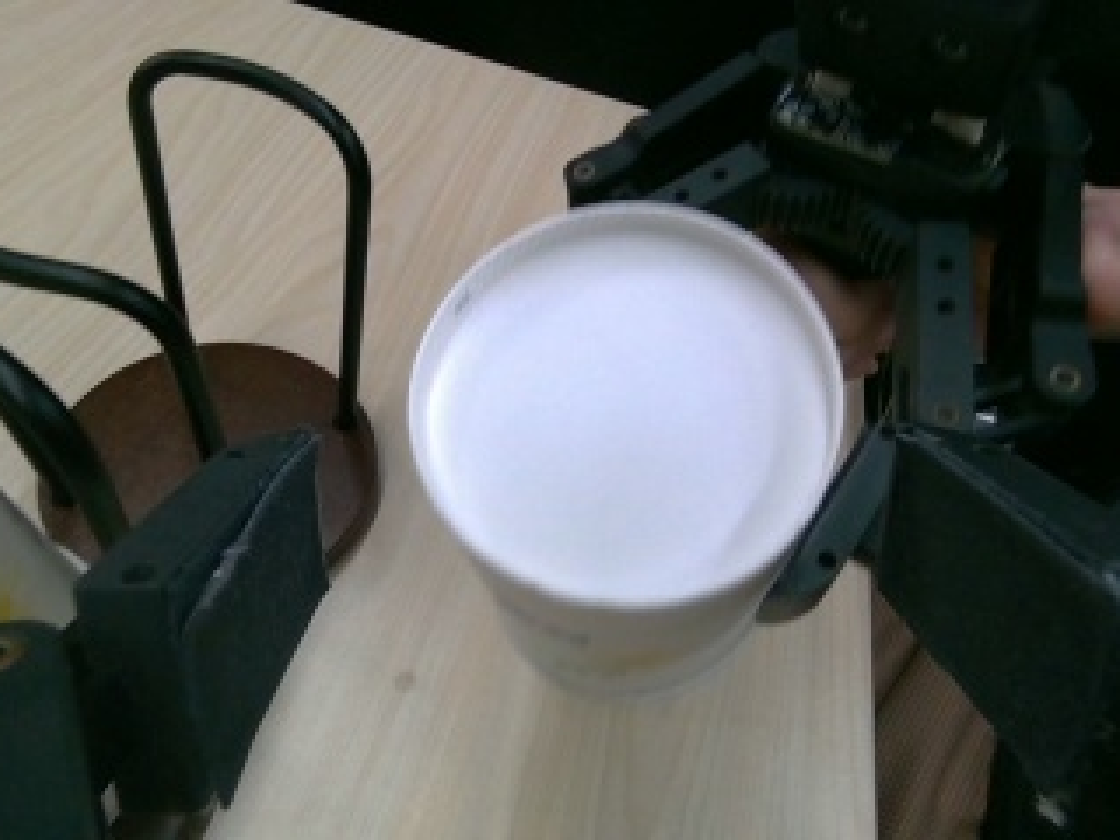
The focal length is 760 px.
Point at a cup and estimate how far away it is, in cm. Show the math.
Location: (628, 376)
Opposite edges: (458, 540), (825, 329)
Size in pixels = sqrt((825 - 458)**2 + (540 - 329)**2) = 423 px
Physical size ~ 5.1 cm
Distance = focal length * physical size / size in pixels = 760 * 5.1 / 423 = 9.2 cm
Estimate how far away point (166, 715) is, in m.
0.063
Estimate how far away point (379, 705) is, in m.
0.226
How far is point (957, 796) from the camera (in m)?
0.295
